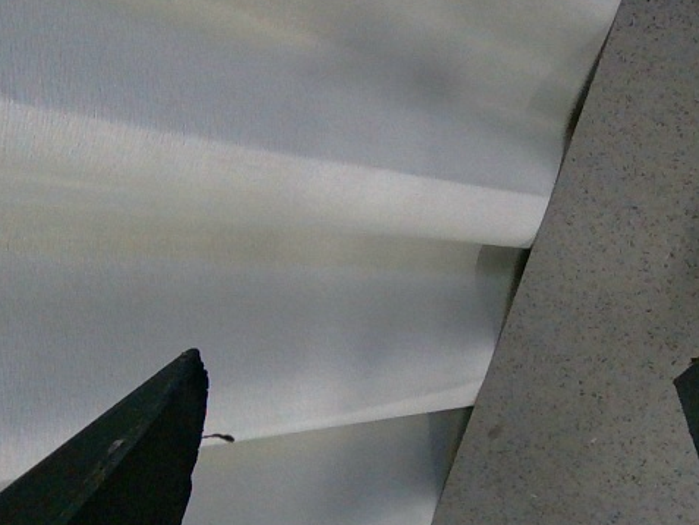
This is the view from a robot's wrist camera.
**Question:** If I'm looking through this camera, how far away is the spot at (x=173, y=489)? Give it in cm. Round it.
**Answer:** Roughly 9 cm from the viewpoint.

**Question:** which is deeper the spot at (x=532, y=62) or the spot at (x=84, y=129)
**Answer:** It's the spot at (x=532, y=62).

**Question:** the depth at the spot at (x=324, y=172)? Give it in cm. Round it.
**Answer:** I'd say 30 cm.

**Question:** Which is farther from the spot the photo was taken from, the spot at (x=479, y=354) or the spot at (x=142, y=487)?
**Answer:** The spot at (x=479, y=354) is the farther one.

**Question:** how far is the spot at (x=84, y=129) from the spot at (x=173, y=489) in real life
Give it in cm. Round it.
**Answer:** About 18 cm.

